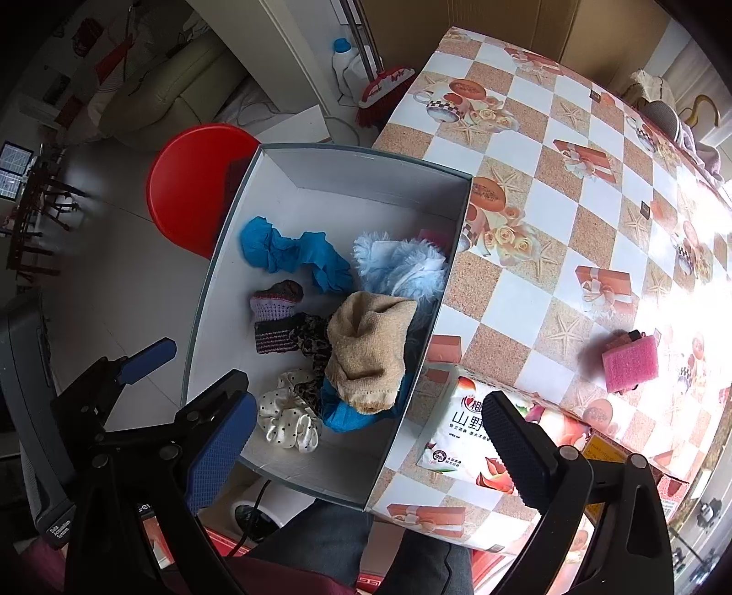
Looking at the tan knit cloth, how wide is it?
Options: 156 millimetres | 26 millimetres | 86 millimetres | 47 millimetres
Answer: 47 millimetres
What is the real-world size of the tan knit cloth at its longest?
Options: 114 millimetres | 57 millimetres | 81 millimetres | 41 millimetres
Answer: 81 millimetres
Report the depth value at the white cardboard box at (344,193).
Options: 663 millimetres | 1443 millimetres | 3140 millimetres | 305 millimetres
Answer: 305 millimetres
